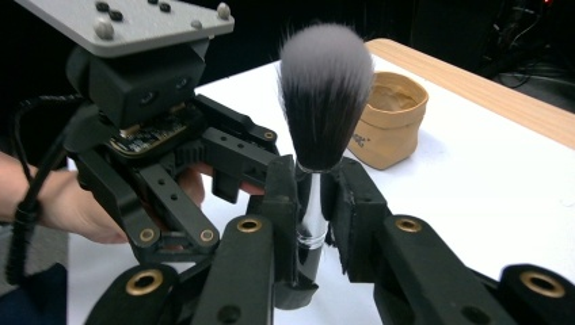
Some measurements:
Where along the depth axis is the pouch, counting from the camera? Round it. Don't guess: give "skip" if it isn't shown.
Answer:
10 in
